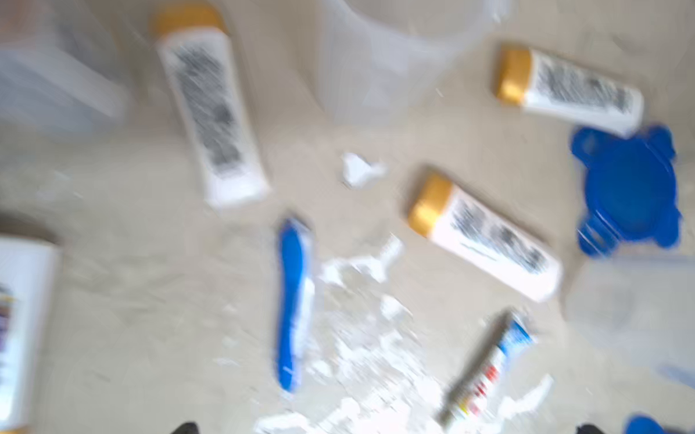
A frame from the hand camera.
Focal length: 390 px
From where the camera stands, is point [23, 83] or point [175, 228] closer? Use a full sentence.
When point [23, 83] and point [175, 228] are compared by distance to the camera, the closer is point [23, 83].

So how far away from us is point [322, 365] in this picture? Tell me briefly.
Measured from the camera, point [322, 365] is 11.0 inches away.

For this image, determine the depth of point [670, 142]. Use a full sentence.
Relative to the camera, point [670, 142] sits at a depth of 12.6 inches.

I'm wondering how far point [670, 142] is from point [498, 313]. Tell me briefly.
The Euclidean distance from point [498, 313] to point [670, 142] measures 8.4 inches.

